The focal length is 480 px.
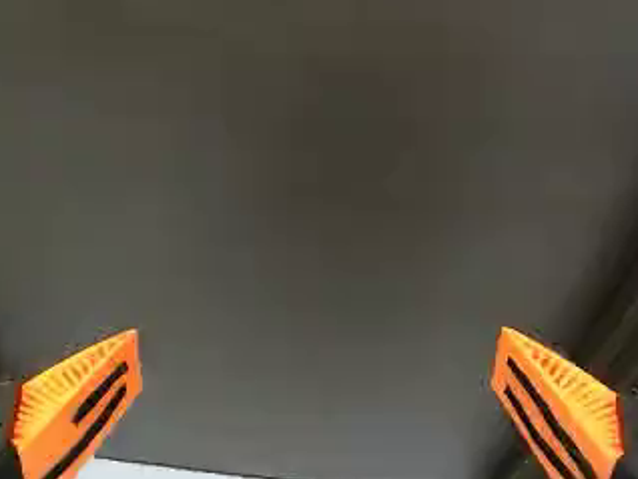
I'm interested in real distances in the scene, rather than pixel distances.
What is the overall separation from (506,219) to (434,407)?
0.34 meters

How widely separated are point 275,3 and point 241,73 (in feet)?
0.21

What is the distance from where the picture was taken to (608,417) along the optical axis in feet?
0.43

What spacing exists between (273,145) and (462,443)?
22.45 inches

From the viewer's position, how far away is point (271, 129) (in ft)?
1.41

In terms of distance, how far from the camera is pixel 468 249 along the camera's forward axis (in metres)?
0.51

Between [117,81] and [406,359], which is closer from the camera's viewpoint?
[117,81]

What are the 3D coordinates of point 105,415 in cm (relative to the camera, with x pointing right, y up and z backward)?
(-7.2, -5.9, -15.9)

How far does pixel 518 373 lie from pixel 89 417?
0.14m

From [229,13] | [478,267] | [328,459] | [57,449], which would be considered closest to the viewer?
[57,449]

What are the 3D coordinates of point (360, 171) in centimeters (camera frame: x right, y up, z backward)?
(3.8, 6.4, -45.4)

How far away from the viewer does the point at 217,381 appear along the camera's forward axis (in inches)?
27.87

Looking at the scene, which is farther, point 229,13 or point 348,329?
point 348,329

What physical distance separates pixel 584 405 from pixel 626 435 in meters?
0.02

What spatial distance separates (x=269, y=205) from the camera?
485mm

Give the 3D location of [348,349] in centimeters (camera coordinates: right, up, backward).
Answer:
(3.7, -14.5, -63.0)

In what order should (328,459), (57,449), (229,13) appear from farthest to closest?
1. (328,459)
2. (229,13)
3. (57,449)

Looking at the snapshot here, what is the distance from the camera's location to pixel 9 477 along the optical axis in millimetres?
112

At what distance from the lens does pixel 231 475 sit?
901 millimetres

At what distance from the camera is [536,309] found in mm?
559

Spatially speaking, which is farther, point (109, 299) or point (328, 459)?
point (328, 459)

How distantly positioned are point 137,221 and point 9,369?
40.5 centimetres

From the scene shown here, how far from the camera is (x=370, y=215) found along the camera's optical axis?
1.595 ft
